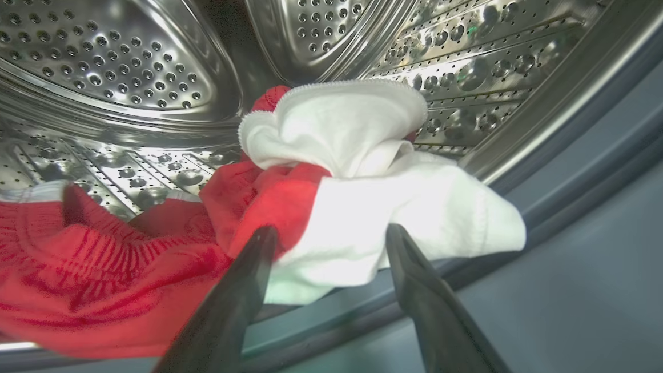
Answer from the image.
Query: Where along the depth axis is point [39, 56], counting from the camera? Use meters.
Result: Along the camera's viewing axis, point [39, 56] is 0.265 meters out.
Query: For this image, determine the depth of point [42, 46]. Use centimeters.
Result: Relative to the camera, point [42, 46] sits at a depth of 26.1 centimeters.
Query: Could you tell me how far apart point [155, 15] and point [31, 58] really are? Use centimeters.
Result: In the real scene, point [155, 15] and point [31, 58] are separated by 13.0 centimeters, point to point.
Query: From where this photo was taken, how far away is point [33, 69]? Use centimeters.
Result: Seen from the camera, point [33, 69] lies at a depth of 26.7 centimeters.
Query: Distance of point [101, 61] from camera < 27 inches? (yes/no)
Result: yes
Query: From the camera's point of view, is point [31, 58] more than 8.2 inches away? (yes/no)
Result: yes
